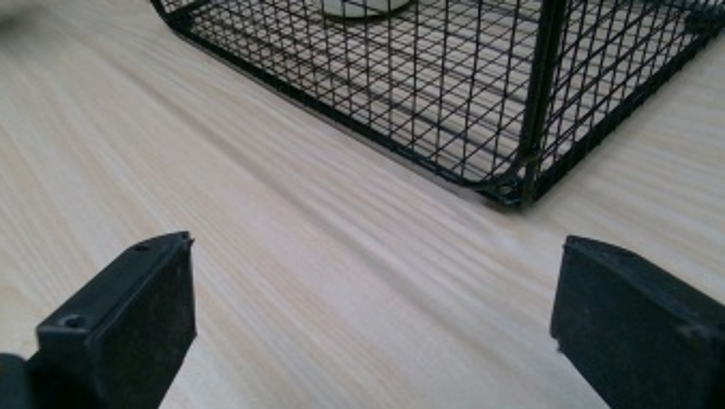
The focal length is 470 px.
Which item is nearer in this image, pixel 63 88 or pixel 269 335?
pixel 269 335

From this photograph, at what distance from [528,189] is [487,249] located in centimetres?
2.8

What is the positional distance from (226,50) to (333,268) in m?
0.198

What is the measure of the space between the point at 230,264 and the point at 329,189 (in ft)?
0.187

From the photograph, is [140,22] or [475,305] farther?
[140,22]

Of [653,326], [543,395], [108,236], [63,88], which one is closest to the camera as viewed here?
[653,326]

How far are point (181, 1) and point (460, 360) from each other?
0.391m

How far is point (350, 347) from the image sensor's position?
15.9 centimetres

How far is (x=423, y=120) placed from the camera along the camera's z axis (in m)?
0.236

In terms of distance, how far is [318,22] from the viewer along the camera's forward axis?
0.334m

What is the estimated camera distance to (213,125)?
10.34 inches

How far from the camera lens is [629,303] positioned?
7.9 centimetres

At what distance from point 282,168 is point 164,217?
6.1 centimetres

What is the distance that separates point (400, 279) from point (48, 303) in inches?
5.77

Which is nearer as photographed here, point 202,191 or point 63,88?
point 202,191

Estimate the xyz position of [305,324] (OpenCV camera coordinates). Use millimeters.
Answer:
(-21, 44, 167)

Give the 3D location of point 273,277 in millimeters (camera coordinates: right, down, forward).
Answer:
(-36, 29, 183)

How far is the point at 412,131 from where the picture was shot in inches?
8.99

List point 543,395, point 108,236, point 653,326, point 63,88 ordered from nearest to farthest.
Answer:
point 653,326
point 543,395
point 108,236
point 63,88

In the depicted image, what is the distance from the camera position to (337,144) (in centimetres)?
23.9

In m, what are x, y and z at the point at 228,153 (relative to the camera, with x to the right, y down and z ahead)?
(-0.071, -0.027, 0.243)

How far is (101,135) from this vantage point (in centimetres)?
26.7

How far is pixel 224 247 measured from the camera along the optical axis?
0.197 meters
